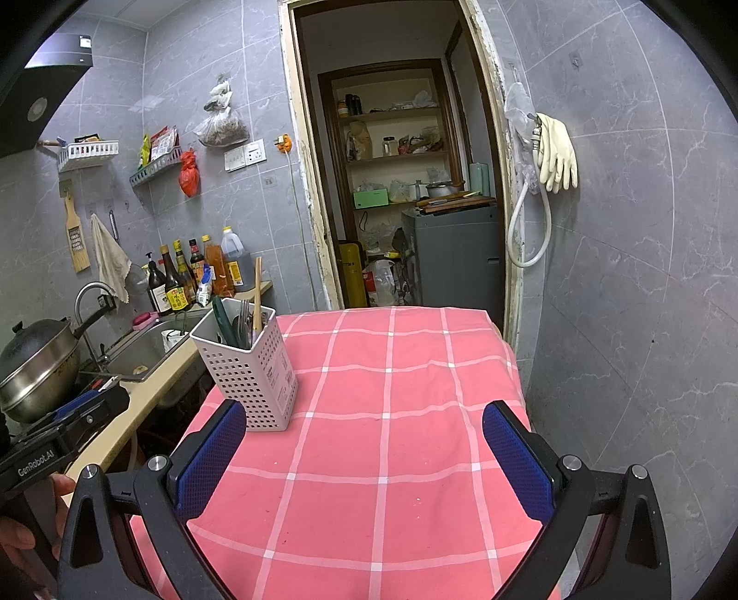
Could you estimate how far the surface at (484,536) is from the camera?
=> Approximately 186 millimetres.
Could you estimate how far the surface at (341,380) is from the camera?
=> Approximately 437 millimetres.
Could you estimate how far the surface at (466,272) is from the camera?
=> Approximately 1320 millimetres.
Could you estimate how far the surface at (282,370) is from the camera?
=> Approximately 381 millimetres.
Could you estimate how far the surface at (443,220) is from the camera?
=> Approximately 1221 millimetres.
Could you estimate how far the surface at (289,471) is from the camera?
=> Approximately 293 millimetres.
